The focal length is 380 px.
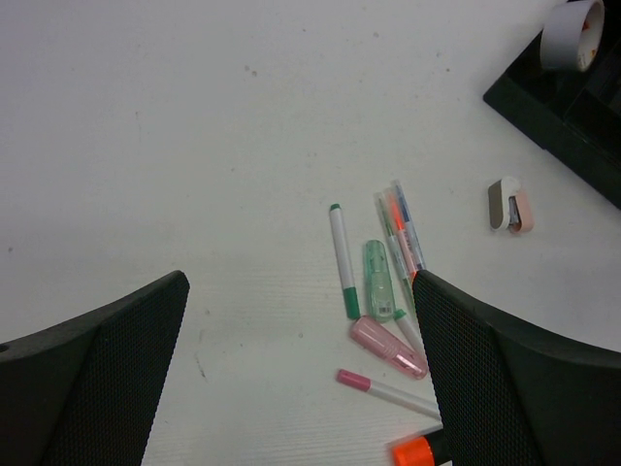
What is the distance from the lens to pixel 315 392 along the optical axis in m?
0.355

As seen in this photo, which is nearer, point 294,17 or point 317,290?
point 317,290

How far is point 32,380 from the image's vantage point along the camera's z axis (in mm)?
73

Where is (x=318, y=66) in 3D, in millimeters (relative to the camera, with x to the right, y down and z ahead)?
(3, -213, 473)

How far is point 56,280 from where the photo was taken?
0.347m

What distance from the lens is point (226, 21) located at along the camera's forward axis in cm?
47.1

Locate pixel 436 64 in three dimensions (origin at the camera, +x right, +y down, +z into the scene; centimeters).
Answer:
(16.1, -23.1, 50.7)

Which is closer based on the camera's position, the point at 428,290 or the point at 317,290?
the point at 428,290

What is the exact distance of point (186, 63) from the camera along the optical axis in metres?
0.443

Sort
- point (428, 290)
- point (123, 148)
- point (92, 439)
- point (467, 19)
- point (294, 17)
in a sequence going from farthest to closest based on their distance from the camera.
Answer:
1. point (467, 19)
2. point (294, 17)
3. point (123, 148)
4. point (428, 290)
5. point (92, 439)

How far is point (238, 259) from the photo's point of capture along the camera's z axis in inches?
15.01

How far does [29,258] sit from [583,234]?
23.97 inches

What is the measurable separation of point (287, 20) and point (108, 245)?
0.355m

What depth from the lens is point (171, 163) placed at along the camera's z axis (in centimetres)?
40.1

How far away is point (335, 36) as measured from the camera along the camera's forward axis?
0.493m

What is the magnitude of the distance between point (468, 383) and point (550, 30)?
0.554 meters

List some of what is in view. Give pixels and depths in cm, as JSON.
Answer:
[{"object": "pink-capped pen", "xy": [388, 390], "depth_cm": 36.0}, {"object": "pink case", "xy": [388, 347], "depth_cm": 36.8}, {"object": "green correction-tape case", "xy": [378, 280], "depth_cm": 38.7}, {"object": "green-and-white pen", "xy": [343, 260], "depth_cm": 39.5}]

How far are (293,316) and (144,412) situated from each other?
26.1 cm
